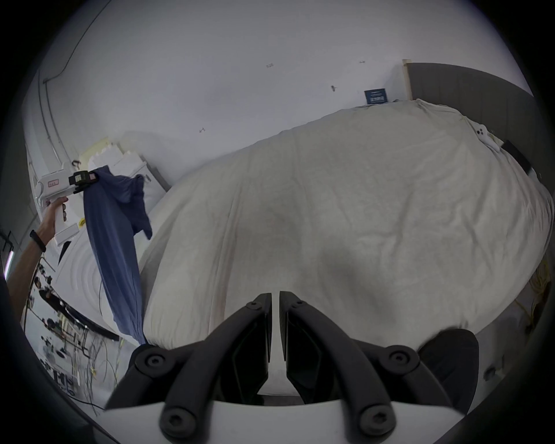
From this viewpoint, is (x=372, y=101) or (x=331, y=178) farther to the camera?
(x=372, y=101)

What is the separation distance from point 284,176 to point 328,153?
172 mm

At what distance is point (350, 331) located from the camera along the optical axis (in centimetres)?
17.2

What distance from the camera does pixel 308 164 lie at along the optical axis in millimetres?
494

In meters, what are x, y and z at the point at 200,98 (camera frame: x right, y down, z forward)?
(-0.552, -0.888, 0.877)

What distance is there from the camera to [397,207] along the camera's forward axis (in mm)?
265

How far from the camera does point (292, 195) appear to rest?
414mm

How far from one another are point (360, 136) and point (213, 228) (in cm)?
60.2

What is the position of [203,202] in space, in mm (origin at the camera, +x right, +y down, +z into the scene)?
(-295, -81, 612)

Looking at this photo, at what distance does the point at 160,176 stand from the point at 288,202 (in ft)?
5.021

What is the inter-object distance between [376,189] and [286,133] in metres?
0.729

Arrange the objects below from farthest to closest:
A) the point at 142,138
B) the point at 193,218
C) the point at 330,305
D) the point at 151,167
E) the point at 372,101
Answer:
the point at 151,167
the point at 142,138
the point at 372,101
the point at 193,218
the point at 330,305

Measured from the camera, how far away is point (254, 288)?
0.272 m

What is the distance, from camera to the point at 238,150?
1.059 m

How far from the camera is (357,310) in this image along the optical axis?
0.187m

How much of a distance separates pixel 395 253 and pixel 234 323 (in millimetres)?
253

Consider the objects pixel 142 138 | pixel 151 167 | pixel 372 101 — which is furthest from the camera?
pixel 151 167

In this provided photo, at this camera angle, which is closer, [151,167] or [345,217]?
[345,217]

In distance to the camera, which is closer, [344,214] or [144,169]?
[344,214]

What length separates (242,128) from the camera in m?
1.048

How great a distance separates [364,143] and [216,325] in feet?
2.090

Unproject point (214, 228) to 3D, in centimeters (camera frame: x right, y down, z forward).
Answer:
(-18.0, 1.8, 44.7)

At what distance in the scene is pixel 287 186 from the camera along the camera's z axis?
0.448m
